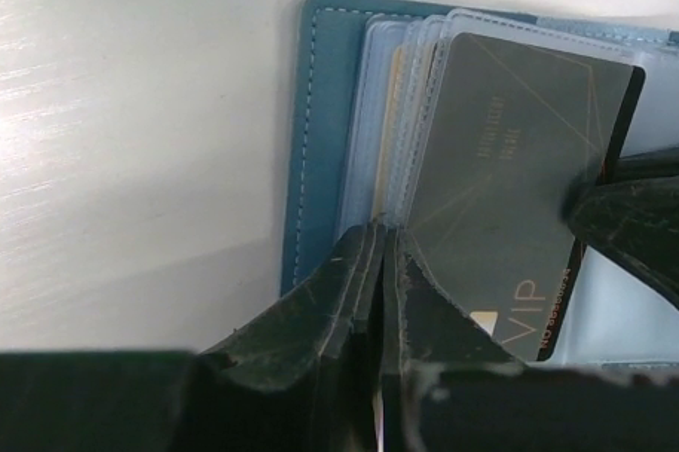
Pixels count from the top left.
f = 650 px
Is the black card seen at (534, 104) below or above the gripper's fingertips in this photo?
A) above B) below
A) above
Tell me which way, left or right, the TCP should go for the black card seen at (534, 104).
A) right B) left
A) right
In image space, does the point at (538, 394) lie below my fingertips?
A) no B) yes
B) yes
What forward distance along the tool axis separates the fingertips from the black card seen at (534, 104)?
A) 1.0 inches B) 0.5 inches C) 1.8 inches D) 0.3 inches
A) 1.0 inches
